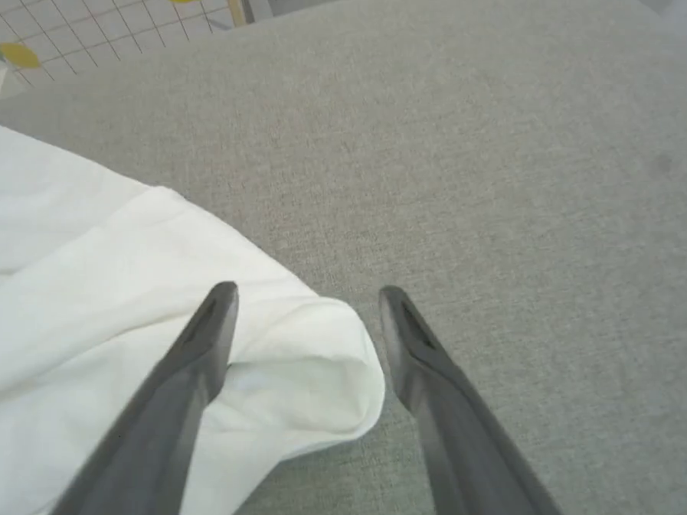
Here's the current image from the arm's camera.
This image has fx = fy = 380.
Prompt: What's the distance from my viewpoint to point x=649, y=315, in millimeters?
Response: About 172 mm

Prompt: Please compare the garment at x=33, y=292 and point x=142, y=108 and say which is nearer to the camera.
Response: The garment at x=33, y=292

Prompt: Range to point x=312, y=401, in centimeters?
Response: About 14.5 cm

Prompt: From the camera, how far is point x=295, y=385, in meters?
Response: About 0.146 m

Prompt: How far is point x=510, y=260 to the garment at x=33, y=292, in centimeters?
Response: About 21.5 cm

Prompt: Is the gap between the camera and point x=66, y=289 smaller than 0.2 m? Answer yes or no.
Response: Yes

